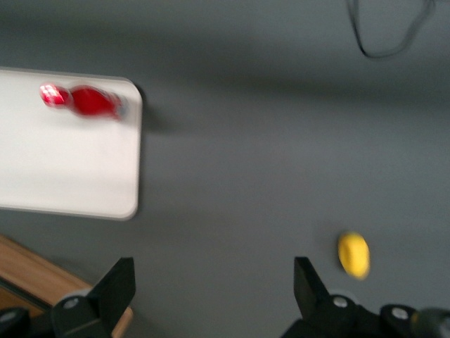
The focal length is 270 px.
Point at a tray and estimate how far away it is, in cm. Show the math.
Position in the image: (64, 170)
Endpoints: (65, 213), (72, 73)
Apparent size = √((72 - 65)² + (213 - 73)²) = 140 px
True size ≈ 27.3 cm
Distance = focal length × true size / apparent size = 270 × 27.3 / 140 = 52.6 cm
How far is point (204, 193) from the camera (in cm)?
53.9
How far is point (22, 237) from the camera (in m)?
0.549
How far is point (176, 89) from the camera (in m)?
0.511
